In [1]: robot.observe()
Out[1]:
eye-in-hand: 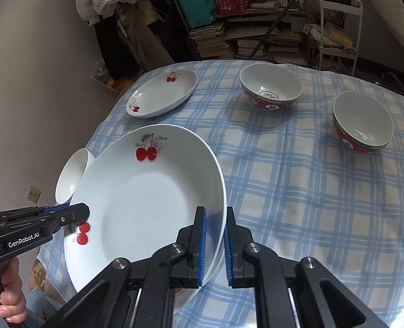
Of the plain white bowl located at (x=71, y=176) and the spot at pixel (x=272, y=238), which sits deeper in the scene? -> The plain white bowl located at (x=71, y=176)
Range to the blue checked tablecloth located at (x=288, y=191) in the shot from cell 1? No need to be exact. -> 223 millimetres
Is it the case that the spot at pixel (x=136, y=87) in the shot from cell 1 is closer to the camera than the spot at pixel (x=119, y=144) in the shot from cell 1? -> No
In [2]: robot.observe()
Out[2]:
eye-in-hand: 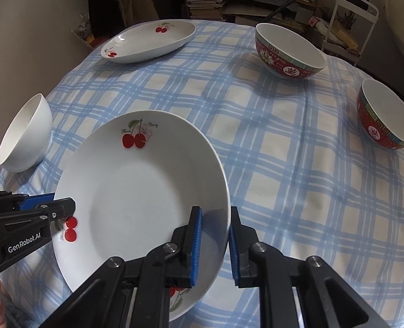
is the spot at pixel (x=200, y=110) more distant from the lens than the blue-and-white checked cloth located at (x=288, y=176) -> Yes
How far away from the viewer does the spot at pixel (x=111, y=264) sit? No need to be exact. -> 66 millimetres
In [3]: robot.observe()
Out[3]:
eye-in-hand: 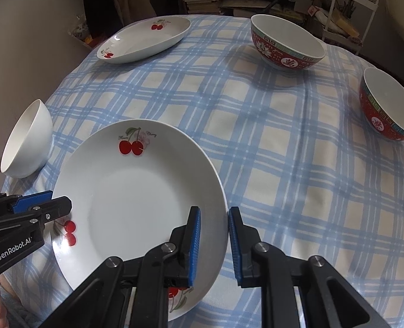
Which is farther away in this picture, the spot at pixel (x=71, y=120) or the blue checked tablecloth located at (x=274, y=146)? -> The spot at pixel (x=71, y=120)
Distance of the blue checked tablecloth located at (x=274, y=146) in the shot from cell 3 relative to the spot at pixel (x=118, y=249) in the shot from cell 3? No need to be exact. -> 182 millimetres
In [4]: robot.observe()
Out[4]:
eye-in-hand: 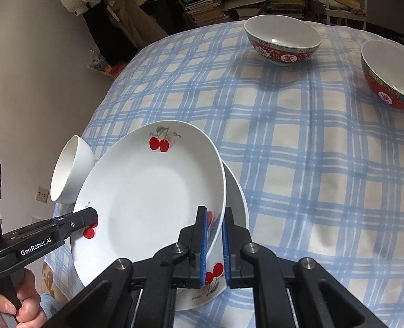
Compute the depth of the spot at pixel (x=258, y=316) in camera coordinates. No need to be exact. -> 43 millimetres
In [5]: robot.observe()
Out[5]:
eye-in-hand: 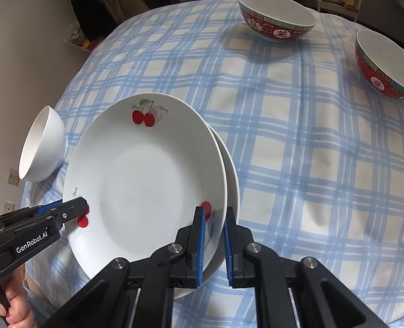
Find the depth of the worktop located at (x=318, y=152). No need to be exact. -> 146 millimetres
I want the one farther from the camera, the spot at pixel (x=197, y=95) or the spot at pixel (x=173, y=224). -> The spot at pixel (x=197, y=95)
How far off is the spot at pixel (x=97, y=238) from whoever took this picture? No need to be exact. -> 164 millimetres
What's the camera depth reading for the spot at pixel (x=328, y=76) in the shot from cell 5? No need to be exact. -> 156 millimetres
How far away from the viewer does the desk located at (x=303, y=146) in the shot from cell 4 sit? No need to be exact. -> 169 millimetres
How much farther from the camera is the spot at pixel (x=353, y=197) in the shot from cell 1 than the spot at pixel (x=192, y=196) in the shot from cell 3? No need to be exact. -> 35 millimetres
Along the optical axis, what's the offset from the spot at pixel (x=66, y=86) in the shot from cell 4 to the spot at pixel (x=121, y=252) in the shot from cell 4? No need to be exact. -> -670 millimetres
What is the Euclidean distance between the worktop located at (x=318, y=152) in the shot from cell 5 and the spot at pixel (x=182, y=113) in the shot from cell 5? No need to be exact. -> 128 millimetres
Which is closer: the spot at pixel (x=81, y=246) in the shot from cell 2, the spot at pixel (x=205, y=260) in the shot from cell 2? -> The spot at pixel (x=205, y=260) in the shot from cell 2
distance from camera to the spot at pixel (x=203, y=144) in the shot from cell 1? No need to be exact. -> 144 millimetres
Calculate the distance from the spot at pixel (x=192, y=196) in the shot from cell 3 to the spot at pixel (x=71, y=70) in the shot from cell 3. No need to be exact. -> 1242 millimetres
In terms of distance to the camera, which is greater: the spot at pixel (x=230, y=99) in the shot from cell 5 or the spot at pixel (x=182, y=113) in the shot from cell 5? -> The spot at pixel (x=230, y=99) in the shot from cell 5
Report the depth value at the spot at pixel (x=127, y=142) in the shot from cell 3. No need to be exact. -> 174 millimetres
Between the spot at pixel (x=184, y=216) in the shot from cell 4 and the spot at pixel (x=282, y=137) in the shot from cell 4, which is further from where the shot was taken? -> The spot at pixel (x=282, y=137) in the shot from cell 4
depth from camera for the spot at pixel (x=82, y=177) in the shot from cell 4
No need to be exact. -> 264 millimetres
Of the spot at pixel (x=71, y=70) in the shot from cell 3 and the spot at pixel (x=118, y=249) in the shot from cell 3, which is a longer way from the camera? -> The spot at pixel (x=71, y=70) in the shot from cell 3
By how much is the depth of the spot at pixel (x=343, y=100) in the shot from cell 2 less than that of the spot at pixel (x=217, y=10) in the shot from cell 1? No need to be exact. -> 524 millimetres
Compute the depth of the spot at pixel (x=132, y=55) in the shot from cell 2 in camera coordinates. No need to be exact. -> 231 millimetres
